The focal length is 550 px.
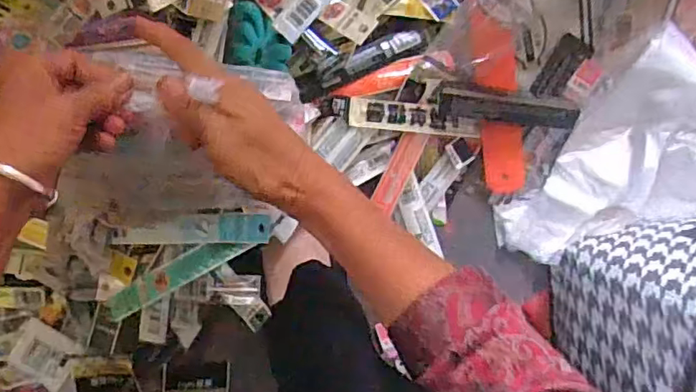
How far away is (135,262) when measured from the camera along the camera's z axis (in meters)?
0.473

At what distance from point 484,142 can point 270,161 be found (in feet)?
0.959

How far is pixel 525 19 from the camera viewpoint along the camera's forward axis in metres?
0.487

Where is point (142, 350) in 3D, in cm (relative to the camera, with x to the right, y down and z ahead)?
(-20.4, 15.3, 52.2)

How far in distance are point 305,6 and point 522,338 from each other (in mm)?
305

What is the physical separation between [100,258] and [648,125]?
19.58 inches

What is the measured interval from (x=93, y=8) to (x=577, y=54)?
1.429 feet

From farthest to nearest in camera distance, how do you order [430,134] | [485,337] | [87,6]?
[430,134] > [87,6] > [485,337]

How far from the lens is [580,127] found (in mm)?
553

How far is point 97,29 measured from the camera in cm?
43.2

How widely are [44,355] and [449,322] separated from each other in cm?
40.9

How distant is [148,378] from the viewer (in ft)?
1.775

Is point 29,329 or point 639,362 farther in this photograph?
point 29,329

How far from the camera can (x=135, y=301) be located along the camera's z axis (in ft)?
1.564

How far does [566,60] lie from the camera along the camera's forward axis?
21.14 inches

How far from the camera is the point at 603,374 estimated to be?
1.584 ft

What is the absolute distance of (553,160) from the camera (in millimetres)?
566

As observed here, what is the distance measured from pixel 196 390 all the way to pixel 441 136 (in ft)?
1.147

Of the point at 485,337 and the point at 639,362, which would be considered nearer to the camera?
the point at 485,337

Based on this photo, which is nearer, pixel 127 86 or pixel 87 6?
pixel 127 86

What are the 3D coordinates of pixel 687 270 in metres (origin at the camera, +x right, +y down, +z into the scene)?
(0.245, 0.053, 0.458)

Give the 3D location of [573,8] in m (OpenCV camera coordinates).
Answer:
(0.195, -0.168, 0.520)

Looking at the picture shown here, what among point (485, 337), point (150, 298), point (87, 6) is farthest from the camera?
point (150, 298)
